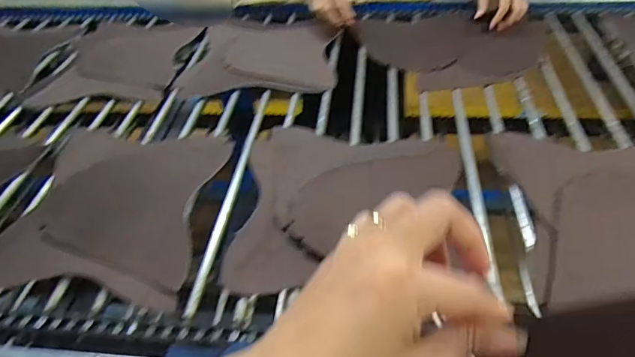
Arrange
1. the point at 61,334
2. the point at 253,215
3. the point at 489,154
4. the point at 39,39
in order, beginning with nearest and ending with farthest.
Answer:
1. the point at 61,334
2. the point at 253,215
3. the point at 489,154
4. the point at 39,39

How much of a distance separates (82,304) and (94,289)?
0.068ft

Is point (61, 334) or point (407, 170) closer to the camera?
point (61, 334)

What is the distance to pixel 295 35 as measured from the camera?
0.991 meters

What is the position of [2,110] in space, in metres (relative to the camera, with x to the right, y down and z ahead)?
(-0.595, -0.128, 0.883)

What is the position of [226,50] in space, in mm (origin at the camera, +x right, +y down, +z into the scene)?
(-187, -262, 955)

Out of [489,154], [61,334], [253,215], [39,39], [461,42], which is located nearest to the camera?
[61,334]

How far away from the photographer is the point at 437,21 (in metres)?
1.042

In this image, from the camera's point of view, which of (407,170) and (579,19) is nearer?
(407,170)

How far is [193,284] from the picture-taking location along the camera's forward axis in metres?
0.564

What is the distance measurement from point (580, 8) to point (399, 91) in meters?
0.504

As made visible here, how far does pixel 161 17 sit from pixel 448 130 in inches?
32.54

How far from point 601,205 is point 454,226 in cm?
49.3

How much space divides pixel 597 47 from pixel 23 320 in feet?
3.407

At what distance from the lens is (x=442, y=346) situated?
0.638 feet

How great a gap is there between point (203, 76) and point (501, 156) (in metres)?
0.563

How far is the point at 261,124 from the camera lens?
2.603 ft

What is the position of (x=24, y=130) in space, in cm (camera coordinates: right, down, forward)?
(-53.6, -8.7, 85.3)

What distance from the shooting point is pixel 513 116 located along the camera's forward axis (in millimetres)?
770

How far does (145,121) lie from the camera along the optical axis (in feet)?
2.679

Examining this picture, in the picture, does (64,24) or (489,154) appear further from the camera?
(64,24)

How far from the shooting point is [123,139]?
78.6 cm

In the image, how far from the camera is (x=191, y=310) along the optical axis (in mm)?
541
